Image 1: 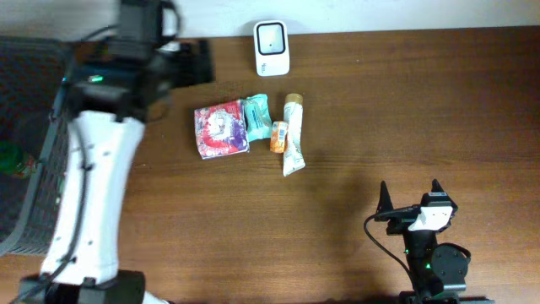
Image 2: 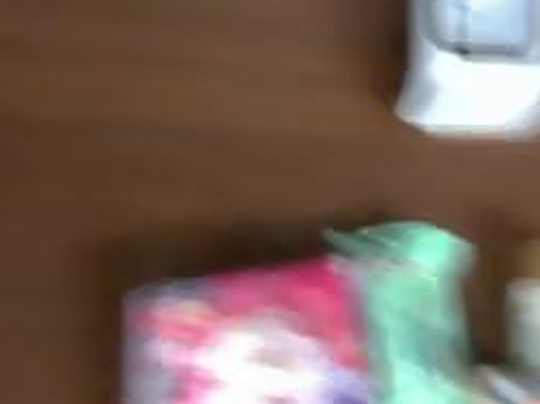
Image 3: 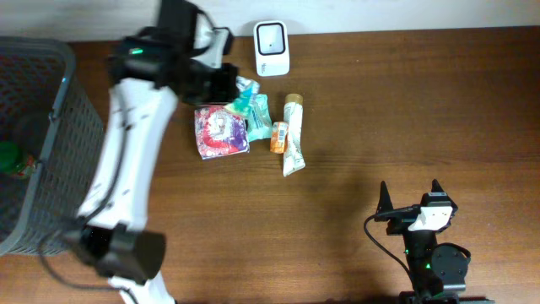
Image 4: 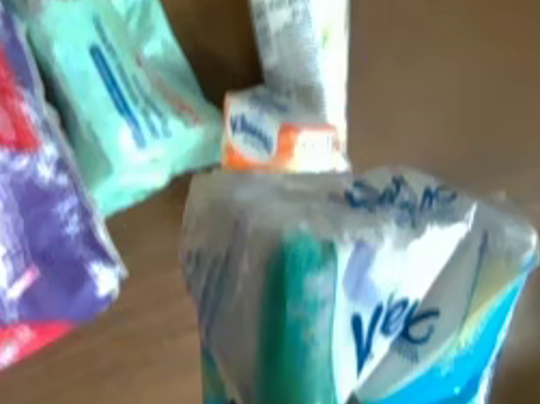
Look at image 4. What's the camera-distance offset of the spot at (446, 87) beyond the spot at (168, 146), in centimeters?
14.2 cm

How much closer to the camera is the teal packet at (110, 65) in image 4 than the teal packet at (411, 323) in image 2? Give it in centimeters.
13.1 cm

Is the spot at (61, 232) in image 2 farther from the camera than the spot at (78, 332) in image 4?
yes

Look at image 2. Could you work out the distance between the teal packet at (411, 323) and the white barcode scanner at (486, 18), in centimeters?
19.5 cm

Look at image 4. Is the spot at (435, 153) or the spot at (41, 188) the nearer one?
the spot at (41, 188)

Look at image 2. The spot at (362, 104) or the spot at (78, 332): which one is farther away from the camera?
the spot at (362, 104)

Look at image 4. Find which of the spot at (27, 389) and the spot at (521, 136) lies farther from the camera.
the spot at (521, 136)

